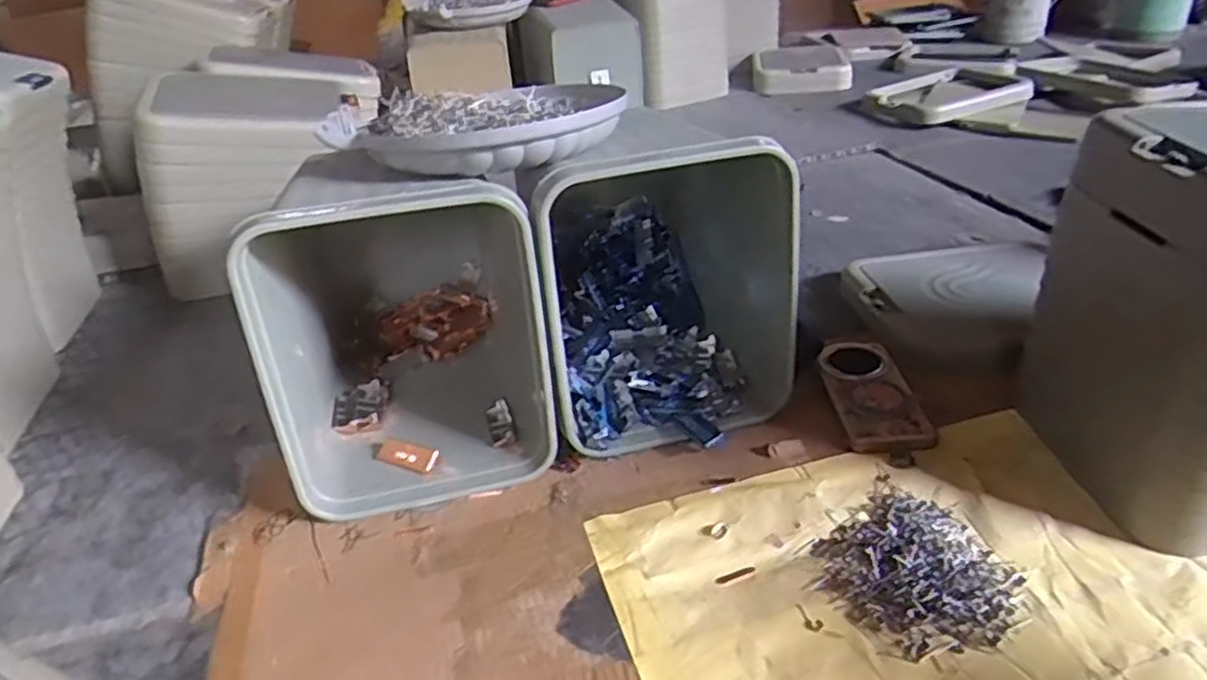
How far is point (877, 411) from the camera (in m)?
0.710
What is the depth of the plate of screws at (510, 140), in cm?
70.3
